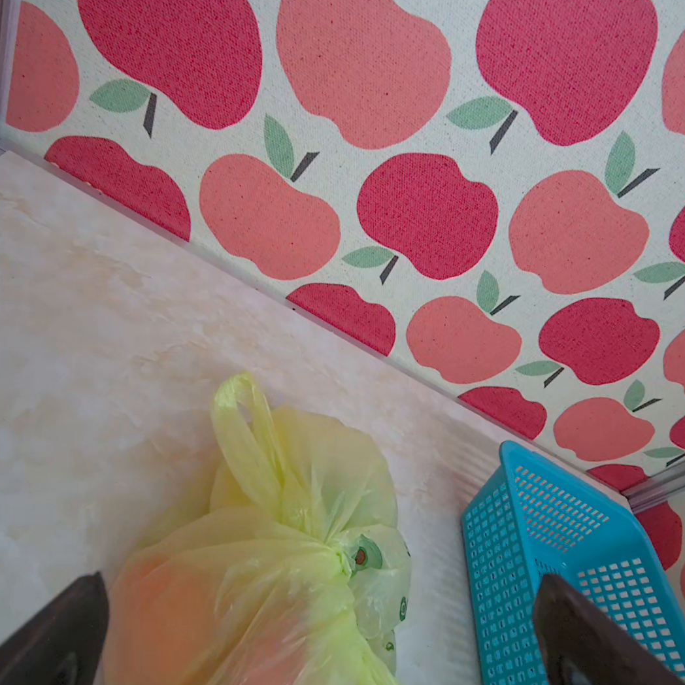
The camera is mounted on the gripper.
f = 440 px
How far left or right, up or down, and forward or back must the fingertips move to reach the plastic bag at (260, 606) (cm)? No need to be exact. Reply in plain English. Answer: Seen from the gripper's frame, the fingertips reach the plastic bag by moving 3 centimetres left, 13 centimetres down and 9 centimetres forward.
